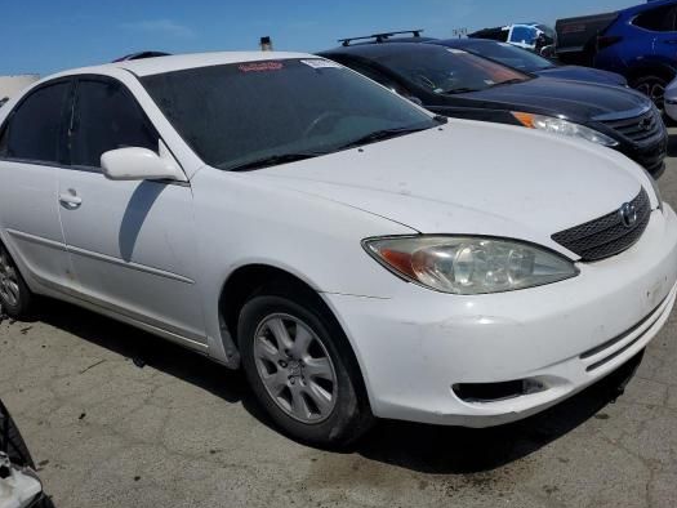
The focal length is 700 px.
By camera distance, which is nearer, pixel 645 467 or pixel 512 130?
pixel 645 467

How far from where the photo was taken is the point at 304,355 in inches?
105

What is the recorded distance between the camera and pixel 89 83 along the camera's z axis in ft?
12.2

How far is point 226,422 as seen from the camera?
312 centimetres

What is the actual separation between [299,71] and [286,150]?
862 mm

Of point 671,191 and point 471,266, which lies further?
point 671,191

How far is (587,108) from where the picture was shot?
5.37 m

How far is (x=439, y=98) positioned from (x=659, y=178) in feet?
7.38

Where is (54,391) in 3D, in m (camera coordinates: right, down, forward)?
(-1.49, 0.72, 3.70)

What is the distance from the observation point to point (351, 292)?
237 cm

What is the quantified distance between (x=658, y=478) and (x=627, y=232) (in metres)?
0.90

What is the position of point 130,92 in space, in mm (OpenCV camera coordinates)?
(-972, -757, 3321)

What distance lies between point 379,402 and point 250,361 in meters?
0.69

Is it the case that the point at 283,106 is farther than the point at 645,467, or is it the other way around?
the point at 283,106

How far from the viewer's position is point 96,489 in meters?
2.77

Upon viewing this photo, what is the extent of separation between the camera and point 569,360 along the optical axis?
91.1 inches

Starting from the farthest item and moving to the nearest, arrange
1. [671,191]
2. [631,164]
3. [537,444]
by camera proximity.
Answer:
[671,191] → [631,164] → [537,444]

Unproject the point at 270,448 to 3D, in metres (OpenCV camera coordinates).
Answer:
(-0.28, 0.80, 2.87)

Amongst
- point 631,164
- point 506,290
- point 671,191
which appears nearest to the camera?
point 506,290

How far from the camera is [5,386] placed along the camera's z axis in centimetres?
384

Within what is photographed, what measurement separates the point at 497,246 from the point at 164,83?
187 centimetres

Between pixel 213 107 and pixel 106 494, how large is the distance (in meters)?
1.72

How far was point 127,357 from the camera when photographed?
3.98 m
